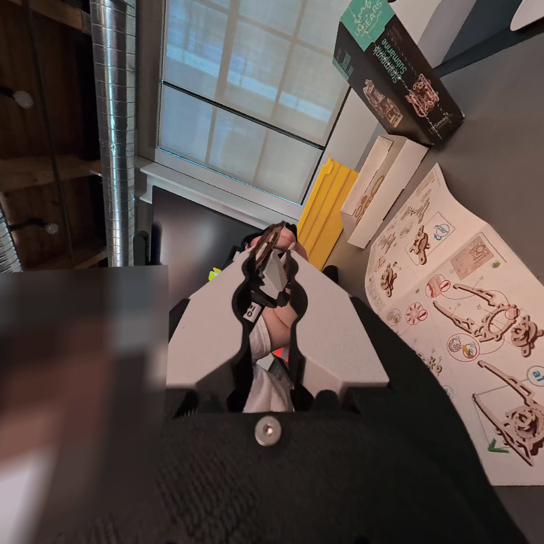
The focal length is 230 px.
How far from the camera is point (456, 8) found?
407mm

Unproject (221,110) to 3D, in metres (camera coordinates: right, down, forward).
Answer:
(-0.606, -1.920, 2.720)

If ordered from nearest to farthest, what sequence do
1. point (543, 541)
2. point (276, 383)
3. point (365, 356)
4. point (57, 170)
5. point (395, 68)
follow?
point (365, 356) < point (543, 541) < point (395, 68) < point (276, 383) < point (57, 170)

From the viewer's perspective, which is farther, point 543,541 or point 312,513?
point 543,541

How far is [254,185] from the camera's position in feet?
10.142

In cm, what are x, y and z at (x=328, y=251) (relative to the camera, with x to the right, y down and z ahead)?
(15.6, -5.6, 62.5)

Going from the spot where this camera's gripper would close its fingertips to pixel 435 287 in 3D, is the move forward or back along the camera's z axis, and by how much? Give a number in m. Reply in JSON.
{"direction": "forward", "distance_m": 0.051}

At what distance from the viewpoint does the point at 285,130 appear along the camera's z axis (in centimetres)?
269.9

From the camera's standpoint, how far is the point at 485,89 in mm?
245

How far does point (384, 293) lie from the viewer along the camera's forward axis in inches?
10.55

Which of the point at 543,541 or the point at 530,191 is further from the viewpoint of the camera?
the point at 530,191

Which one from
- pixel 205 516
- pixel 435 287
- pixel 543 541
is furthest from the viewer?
pixel 435 287

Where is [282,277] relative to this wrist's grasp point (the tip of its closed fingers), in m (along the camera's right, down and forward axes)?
(0.012, 0.019, 0.077)

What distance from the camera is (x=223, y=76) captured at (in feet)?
8.348

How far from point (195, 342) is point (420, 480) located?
0.212 ft

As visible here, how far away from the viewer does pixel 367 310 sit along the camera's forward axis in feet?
0.290

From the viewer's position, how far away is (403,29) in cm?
22.9

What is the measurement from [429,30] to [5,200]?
3.384 m

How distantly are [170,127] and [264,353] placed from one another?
3.371m

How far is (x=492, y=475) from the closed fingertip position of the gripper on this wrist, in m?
0.170

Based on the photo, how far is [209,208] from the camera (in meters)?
1.694

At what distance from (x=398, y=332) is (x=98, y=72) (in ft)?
10.029

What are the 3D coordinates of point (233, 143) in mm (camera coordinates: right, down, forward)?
(-483, -1622, 2874)

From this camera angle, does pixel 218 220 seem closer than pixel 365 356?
No

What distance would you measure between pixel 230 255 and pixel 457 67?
38.40 inches

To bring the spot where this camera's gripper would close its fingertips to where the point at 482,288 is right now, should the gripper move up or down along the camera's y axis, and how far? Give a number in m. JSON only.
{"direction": "down", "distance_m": 0.025}

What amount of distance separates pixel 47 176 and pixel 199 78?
189.9 centimetres
